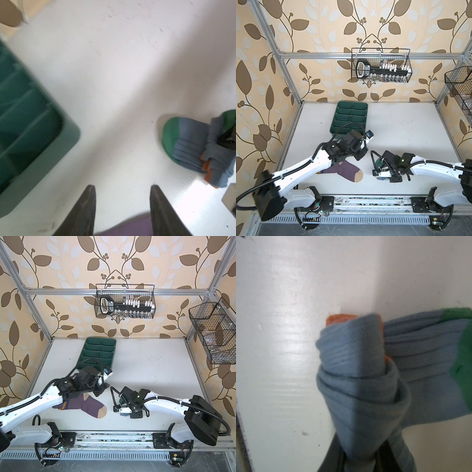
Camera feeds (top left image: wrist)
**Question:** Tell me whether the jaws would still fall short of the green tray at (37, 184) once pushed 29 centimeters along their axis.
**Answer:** no

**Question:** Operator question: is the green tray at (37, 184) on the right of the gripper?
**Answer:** no

